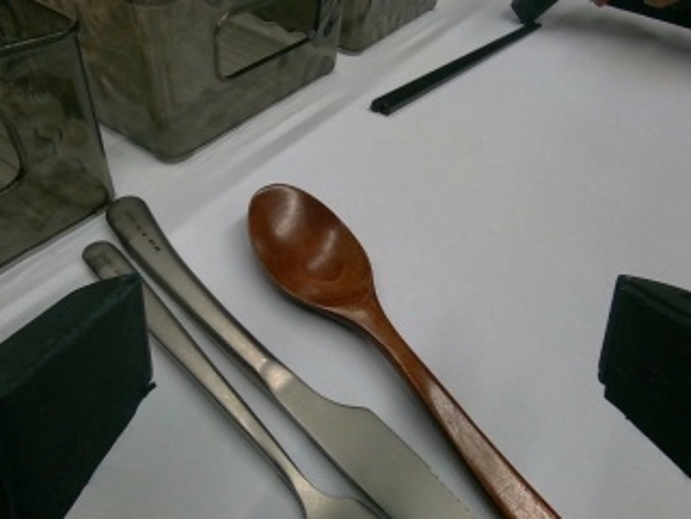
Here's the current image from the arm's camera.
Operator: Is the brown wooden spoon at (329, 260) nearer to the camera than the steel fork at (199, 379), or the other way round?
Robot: the steel fork
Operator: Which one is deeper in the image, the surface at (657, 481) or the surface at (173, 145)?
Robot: the surface at (173, 145)
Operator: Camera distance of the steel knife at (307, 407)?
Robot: 15.6 cm
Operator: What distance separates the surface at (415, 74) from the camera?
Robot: 33.5 cm
